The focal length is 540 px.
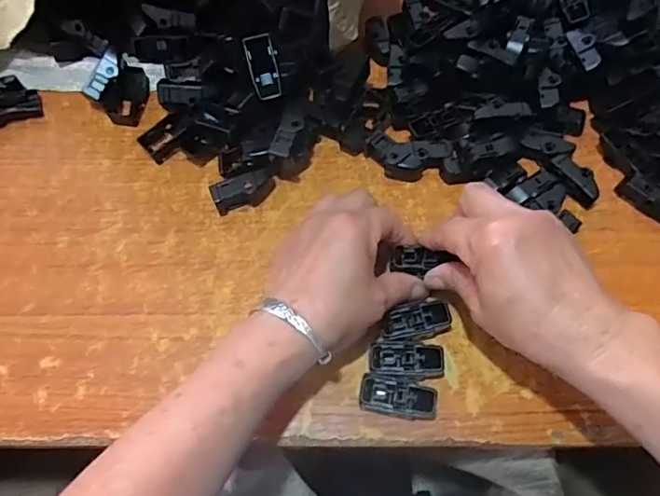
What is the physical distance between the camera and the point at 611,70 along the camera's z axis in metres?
0.422

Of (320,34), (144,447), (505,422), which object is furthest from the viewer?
(320,34)

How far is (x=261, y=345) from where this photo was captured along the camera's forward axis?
304 millimetres

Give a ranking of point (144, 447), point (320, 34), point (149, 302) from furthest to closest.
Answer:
point (320, 34)
point (149, 302)
point (144, 447)

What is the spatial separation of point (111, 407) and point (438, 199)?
0.285m

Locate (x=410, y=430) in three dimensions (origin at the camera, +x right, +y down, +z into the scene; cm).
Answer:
(5.3, 12.1, 35.6)

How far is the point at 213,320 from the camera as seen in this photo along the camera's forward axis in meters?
0.392

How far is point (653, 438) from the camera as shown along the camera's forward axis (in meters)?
0.265

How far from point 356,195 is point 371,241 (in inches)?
2.12

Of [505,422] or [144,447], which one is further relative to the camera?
[505,422]

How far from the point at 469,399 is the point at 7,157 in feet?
1.385

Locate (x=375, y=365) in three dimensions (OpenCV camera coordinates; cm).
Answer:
(3.0, 7.9, 36.1)

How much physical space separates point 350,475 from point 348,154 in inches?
19.60

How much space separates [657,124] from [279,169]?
308 millimetres

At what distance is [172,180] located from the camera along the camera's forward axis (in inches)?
17.41

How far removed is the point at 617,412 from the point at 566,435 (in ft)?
0.294

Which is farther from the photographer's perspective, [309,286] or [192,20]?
[192,20]

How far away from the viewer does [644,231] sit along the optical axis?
0.411 meters

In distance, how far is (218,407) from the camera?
0.286 metres

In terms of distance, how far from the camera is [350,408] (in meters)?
0.361

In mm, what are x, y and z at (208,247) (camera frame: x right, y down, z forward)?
(-94, 0, 417)

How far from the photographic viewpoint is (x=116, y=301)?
0.399 meters

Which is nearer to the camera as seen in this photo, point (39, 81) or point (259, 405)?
point (259, 405)
